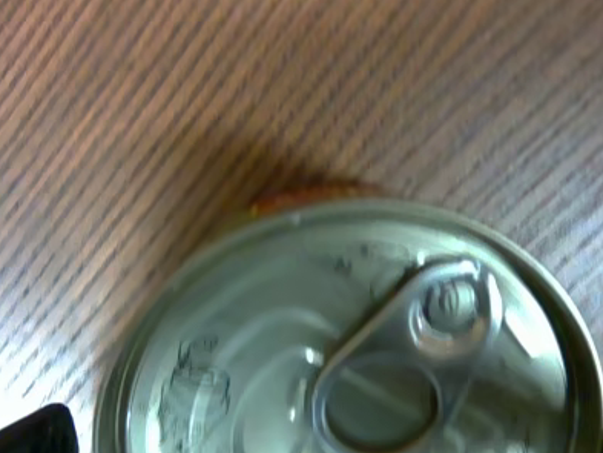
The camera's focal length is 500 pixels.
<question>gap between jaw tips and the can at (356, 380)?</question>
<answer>Roughly 0.9 inches.</answer>
